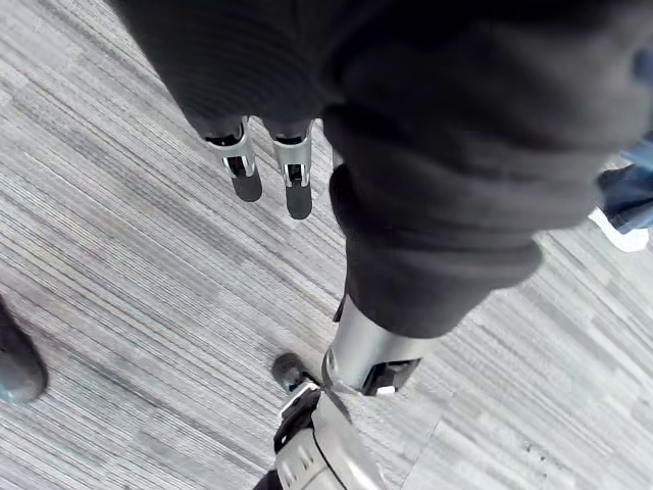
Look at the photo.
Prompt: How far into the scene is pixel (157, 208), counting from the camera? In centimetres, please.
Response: Pixel (157, 208) sits about 53.2 centimetres away.

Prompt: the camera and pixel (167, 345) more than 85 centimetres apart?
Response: no

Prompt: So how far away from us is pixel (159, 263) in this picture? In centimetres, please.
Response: 53.2 centimetres or so.

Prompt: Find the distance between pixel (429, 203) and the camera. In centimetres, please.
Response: Approximately 6.6 centimetres.

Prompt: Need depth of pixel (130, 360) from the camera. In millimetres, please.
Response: About 520 millimetres from the camera.

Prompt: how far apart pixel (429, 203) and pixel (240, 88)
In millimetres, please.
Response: My estimate is 56 millimetres.

